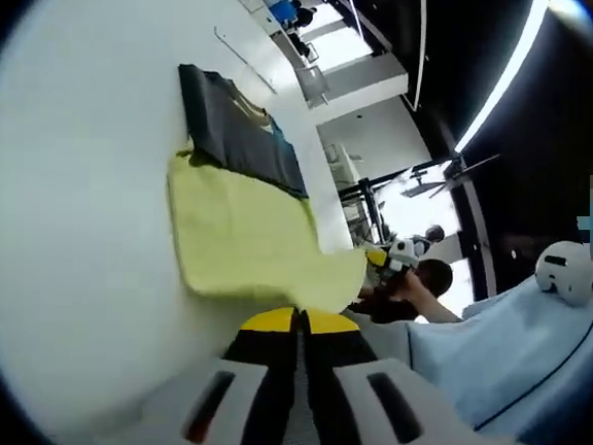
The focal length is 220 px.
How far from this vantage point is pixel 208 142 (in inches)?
8.24

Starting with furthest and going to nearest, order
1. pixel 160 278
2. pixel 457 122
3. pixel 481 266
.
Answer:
pixel 481 266
pixel 457 122
pixel 160 278

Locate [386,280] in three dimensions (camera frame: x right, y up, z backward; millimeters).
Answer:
(217, -141, -479)

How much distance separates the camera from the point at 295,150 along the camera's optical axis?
55.9cm

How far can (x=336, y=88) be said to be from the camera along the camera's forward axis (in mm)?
3653

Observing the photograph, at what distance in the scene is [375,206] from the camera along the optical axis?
1.060 metres

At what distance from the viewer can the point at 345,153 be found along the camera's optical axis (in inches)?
96.59

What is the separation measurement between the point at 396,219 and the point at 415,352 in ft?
14.971

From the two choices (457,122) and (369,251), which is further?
(457,122)

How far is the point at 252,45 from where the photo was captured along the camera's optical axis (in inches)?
19.89

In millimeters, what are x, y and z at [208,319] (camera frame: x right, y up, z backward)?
(-77, -86, -166)

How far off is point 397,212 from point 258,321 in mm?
4772

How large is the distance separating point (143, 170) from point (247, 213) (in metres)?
0.141

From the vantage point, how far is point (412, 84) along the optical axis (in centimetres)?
339.2

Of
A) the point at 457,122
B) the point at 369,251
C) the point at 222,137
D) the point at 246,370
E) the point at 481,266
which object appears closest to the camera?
the point at 246,370

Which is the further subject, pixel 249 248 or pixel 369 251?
pixel 369 251

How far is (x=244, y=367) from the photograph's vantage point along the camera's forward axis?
0.064 meters

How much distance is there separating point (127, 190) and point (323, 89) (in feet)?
10.050

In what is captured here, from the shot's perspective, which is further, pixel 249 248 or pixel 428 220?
pixel 428 220

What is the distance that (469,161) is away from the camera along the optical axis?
2.791m

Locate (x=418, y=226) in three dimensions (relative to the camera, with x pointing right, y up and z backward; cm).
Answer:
(267.7, -9.1, -424.1)

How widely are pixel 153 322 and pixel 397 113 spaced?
18.327ft

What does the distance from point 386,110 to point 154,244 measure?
5.527 metres
